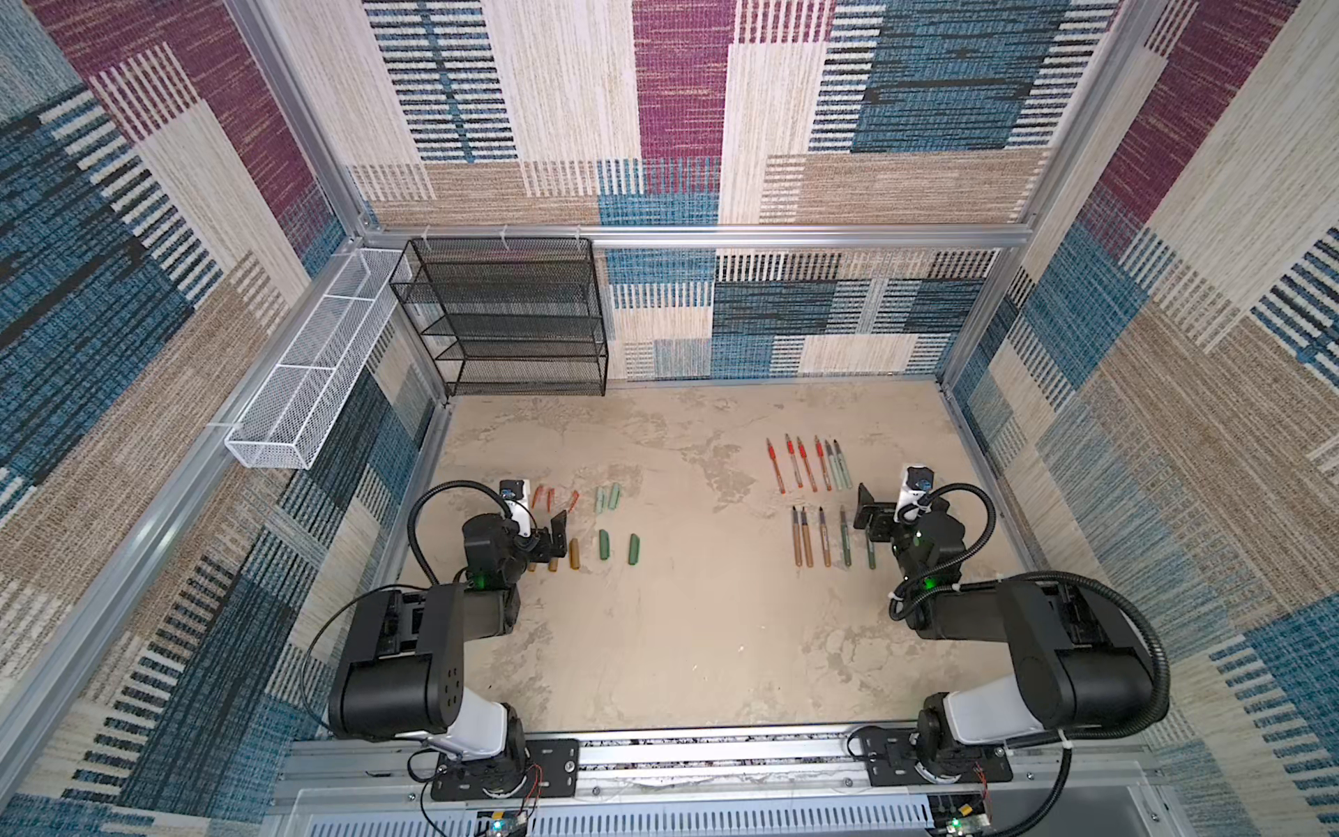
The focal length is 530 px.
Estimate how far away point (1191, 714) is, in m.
0.696
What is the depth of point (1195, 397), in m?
0.668
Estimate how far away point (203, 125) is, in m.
0.643
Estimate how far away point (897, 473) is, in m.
1.073
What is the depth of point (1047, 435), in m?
0.941
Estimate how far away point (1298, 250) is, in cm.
55.4
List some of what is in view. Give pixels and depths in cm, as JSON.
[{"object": "brown pen", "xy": [825, 542], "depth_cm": 96.1}, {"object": "dark green pen", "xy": [844, 531], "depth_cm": 97.6}, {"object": "brown pen diagonal", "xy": [796, 524], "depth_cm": 99.0}, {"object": "black wire mesh shelf", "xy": [497, 316], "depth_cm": 111.1}, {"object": "white wire mesh basket", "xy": [288, 419], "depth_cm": 72.0}]
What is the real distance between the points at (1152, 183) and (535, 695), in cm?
114.2
